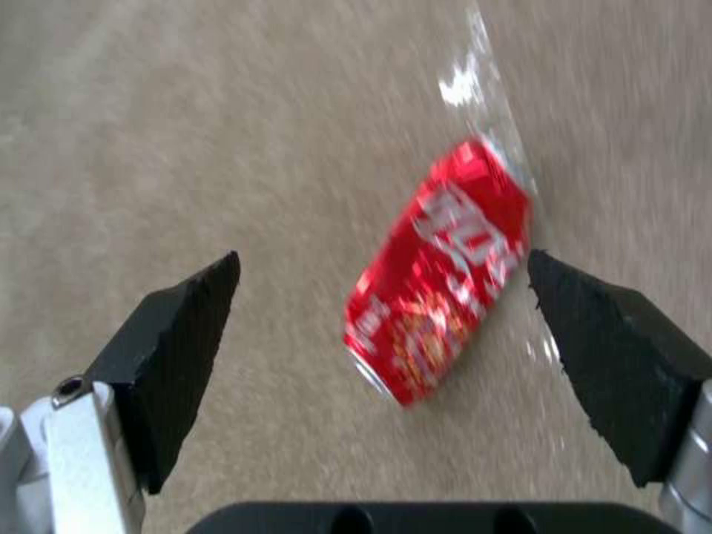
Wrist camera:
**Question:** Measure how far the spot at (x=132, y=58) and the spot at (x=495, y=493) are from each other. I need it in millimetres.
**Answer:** 569 mm

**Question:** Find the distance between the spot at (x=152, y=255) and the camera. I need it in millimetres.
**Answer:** 414 mm

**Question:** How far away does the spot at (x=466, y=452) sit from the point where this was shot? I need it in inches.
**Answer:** 9.7 in

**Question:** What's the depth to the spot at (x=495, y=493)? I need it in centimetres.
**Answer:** 23.6 cm

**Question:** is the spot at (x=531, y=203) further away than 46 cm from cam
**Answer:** No

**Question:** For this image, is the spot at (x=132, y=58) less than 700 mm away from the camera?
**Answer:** Yes

